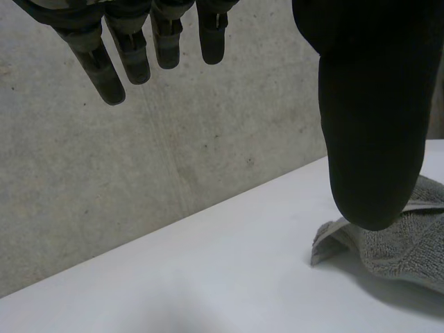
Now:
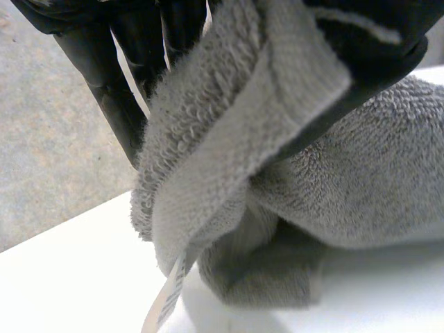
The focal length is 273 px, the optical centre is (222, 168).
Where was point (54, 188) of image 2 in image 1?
[31, 243]
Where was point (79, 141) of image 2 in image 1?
[67, 193]
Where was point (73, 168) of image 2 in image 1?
[56, 222]
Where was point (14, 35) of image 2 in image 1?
[15, 84]
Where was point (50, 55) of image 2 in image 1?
[49, 105]
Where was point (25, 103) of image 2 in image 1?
[14, 151]
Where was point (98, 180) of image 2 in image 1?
[81, 236]
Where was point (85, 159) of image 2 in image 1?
[71, 212]
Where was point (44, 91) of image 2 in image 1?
[37, 140]
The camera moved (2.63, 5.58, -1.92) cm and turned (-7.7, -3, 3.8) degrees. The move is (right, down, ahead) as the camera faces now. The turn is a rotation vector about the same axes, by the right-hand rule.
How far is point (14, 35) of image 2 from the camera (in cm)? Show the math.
In image 1: (15, 84)
Lens distortion: small
Without the rotation = (15, 84) rotated by (7.7, 3, -3.8) degrees = (21, 60)
Parallax in y = 60 - 35 = 25 px
Pixels from centre = 60 - 168 = -108 px
Depth = (focal length × move down - pixels from centre × move ahead) / parallax = (273 × 5.58 - (-108) × (-1.92)) / 25 = (1523.34 - 207.36) / 25 = 1315.98 / 25 = 52.6 cm
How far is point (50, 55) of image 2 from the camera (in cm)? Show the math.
In image 1: (49, 105)
Lens distortion: small
Without the rotation = (49, 105) rotated by (7.7, 3, -3.8) degrees = (57, 79)
Parallax in y = 79 - 55 = 24 px
Pixels from centre = 79 - 168 = -89 px
Depth = (focal length × move down - pixels from centre × move ahead) / parallax = (273 × 5.58 - (-89) × (-1.92)) / 24 = (1523.34 - 170.88) / 24 = 1352.46 / 24 = 56.4 cm
